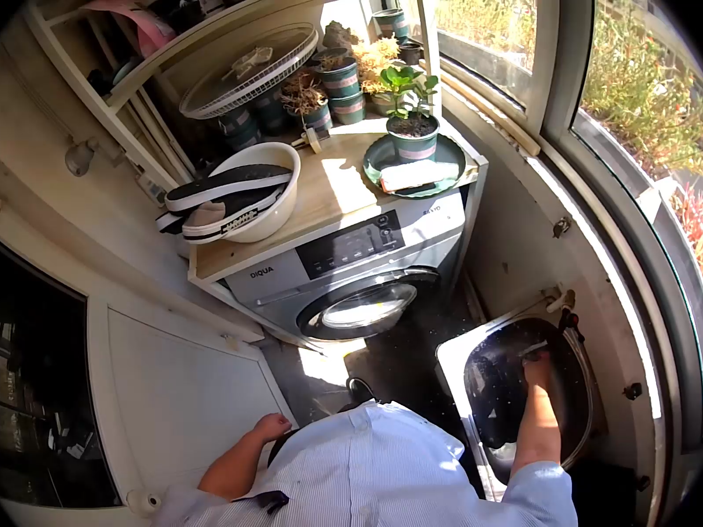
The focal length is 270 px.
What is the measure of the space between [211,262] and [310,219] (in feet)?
0.770

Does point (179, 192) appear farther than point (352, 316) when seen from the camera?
No

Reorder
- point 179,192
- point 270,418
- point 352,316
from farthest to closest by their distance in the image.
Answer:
point 352,316 > point 270,418 > point 179,192

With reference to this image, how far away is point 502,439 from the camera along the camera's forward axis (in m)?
0.517

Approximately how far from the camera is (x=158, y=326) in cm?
73.8

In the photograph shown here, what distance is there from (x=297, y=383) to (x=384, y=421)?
1.115 m

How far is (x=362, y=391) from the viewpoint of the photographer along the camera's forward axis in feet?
3.986

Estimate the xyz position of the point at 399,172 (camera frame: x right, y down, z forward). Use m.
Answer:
(0.091, -0.173, 0.489)

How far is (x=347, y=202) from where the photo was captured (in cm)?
51.8

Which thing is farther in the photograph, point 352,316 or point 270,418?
point 352,316

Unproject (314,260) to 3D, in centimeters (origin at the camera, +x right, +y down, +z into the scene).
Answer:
(-8.4, -0.6, 60.5)

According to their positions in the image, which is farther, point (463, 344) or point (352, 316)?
point (352, 316)

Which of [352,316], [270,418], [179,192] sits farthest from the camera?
[352,316]

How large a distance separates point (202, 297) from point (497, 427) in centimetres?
115.3

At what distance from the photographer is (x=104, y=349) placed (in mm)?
438

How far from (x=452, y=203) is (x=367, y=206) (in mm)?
214

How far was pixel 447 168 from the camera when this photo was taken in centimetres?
49.6

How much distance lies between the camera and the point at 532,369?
49.7 centimetres

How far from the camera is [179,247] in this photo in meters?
0.851

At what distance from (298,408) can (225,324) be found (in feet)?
1.869

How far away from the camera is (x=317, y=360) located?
1.382 metres

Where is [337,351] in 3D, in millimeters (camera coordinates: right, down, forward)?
(-72, 449, 1337)

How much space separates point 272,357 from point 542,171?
4.844 feet
